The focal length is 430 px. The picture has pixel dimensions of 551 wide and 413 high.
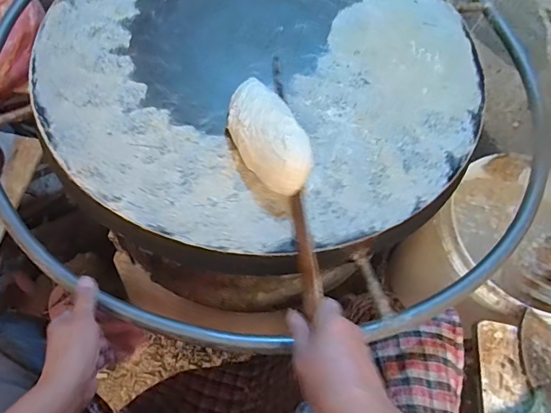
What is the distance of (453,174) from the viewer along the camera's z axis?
0.562 meters

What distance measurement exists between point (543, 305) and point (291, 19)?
1.968 feet

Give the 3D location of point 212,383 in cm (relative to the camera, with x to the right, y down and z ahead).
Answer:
(-11.5, 31.6, 78.8)

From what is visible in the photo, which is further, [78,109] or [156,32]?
[156,32]

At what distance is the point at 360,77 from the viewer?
613mm

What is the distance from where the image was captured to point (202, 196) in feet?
1.657

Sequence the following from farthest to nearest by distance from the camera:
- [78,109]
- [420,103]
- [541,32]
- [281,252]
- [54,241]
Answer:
[54,241] > [541,32] > [420,103] > [78,109] > [281,252]

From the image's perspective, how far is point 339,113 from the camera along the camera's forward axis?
580mm

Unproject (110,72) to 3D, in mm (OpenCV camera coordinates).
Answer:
(-230, -186, 570)

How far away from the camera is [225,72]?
58.8 centimetres

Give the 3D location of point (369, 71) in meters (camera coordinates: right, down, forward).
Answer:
(0.131, -0.191, 0.619)

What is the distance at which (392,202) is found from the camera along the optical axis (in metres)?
0.531

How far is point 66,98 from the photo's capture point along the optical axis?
1.784 ft

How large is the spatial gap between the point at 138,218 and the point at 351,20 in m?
0.443

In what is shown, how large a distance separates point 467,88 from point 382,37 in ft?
0.461

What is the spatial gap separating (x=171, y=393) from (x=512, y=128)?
35.21 inches

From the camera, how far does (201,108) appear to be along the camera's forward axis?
0.560 metres

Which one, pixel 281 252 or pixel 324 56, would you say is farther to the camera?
pixel 324 56

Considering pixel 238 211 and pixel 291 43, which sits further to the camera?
pixel 291 43

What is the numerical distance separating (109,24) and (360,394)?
58.2cm

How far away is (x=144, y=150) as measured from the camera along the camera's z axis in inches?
20.62

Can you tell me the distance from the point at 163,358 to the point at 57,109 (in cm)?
87.9

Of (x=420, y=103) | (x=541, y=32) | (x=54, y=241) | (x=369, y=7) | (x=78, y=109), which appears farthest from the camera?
(x=54, y=241)
